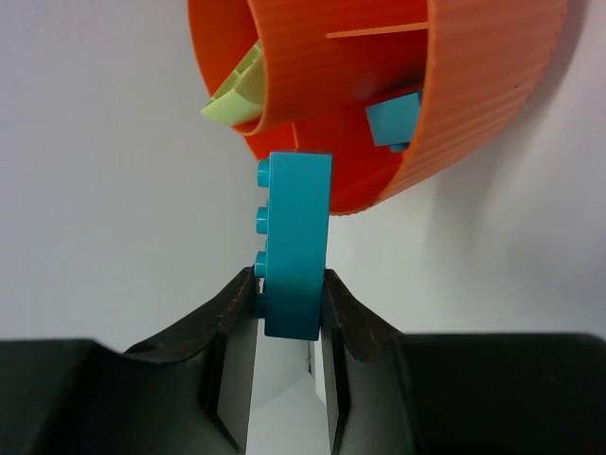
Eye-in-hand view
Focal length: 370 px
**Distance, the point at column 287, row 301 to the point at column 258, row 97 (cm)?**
7.1

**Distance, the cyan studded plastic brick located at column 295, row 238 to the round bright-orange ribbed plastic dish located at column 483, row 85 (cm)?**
7.6

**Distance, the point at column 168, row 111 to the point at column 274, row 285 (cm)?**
23.6

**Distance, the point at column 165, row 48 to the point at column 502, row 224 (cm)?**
26.8

